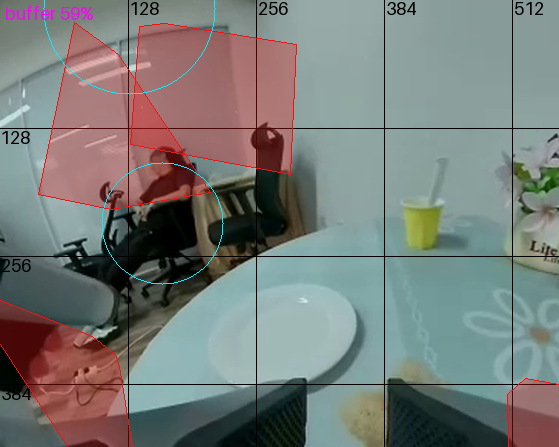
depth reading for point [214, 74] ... 2.31m
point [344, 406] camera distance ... 0.13m
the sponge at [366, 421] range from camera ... 0.11m
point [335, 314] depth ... 0.22m
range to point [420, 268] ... 0.28m
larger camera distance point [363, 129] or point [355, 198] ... point [355, 198]
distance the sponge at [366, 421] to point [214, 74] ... 2.85m
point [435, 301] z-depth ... 0.21m
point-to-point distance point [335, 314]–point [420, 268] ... 0.16m
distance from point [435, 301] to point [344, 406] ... 0.16m
